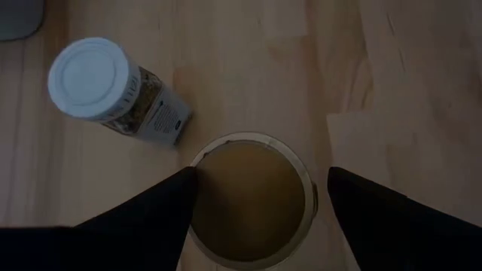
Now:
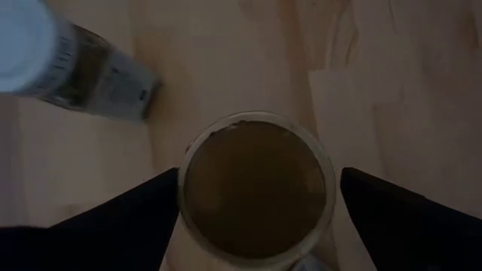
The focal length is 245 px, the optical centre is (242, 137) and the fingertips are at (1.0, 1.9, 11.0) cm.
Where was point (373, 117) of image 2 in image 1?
[386, 157]
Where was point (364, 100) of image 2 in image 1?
[378, 141]
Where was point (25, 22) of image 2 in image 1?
[107, 63]
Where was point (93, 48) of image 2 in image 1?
[149, 84]
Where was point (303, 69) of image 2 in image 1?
[322, 111]
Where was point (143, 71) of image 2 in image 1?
[180, 104]
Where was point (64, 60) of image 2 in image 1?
[130, 94]
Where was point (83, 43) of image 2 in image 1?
[143, 80]
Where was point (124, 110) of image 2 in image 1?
[162, 136]
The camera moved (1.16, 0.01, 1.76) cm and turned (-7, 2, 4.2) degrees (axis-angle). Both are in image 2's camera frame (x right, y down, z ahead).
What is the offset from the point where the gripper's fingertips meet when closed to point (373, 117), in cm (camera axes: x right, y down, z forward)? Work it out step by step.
Match in image 1: (386, 157)
Lens distortion: small
With the camera's turn undone = (386, 157) rotated by (7, -2, -4.2) degrees = (375, 117)
Parallax in x = 375 - 373 = 2 px, too small to triangulate
Estimated depth ≈ 19.6 cm
Right of the camera = (x - centre x) * depth / focal length = (373 - 242) * 19.6 / 245 = 10.5 cm
Down from the camera = (y - centre y) * depth / focal length = (117 - 137) * 19.6 / 245 = -1.6 cm
From the fingertips = (right, down, depth) - fingertips = (10.5, -1.6, 19.6) - (1.0, 1.9, 11.0) = (9.5, -3.5, 8.6) cm
Would the fingertips close on that exact spot? no
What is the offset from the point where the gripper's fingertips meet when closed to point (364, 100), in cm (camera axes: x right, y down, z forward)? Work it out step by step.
Match in image 1: (378, 141)
Lens distortion: small
With the camera's turn undone = (378, 141) rotated by (7, -2, -4.2) degrees = (367, 102)
Parallax in x = 367 - 364 = 3 px, too small to triangulate
Estimated depth ≈ 19.6 cm
Right of the camera = (x - centre x) * depth / focal length = (364 - 242) * 19.6 / 245 = 9.8 cm
Down from the camera = (y - centre y) * depth / focal length = (100 - 137) * 19.6 / 245 = -3.0 cm
From the fingertips = (right, down, depth) - fingertips = (9.8, -3.0, 19.6) - (1.0, 1.9, 11.0) = (8.8, -4.9, 8.6) cm
Would the fingertips close on that exact spot? no
